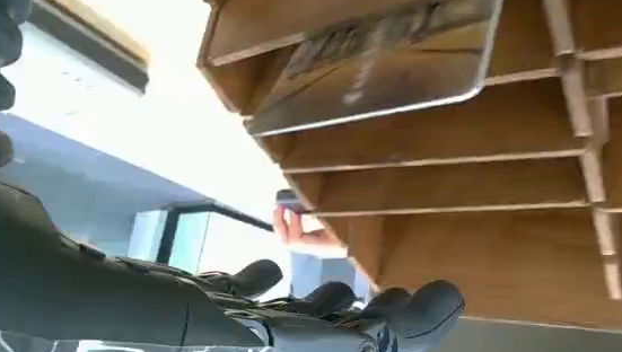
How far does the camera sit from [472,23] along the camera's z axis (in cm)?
9.9

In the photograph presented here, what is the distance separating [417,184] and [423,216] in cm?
5.5

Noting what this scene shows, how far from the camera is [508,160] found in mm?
162

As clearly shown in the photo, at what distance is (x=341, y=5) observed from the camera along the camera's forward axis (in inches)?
5.13

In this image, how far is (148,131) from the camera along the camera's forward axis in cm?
44.9

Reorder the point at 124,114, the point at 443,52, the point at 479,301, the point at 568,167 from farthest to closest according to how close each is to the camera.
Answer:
the point at 124,114 > the point at 479,301 > the point at 568,167 > the point at 443,52

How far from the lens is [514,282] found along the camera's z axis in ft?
0.638

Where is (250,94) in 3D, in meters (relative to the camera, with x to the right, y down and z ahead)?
(-0.021, -0.028, 0.170)

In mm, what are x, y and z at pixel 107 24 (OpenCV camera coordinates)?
(-120, -91, 296)

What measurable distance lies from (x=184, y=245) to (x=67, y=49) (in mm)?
3224

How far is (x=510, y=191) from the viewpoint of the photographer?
0.516 ft

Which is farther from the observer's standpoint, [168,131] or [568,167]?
[168,131]

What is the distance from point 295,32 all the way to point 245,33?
0.020 m

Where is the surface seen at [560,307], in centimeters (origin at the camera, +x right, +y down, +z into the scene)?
(9.5, 5.0, 18.1)

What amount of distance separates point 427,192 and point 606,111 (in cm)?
6.3

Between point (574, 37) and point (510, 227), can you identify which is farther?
point (510, 227)

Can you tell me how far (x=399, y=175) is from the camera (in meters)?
0.185

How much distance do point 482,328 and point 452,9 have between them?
0.265 meters

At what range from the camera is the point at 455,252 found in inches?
8.42

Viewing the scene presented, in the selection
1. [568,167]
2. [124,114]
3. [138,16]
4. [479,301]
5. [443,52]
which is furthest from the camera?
[124,114]

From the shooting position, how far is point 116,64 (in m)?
0.311

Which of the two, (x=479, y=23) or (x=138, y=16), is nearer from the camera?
(x=479, y=23)

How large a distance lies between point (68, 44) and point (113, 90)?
0.136 ft
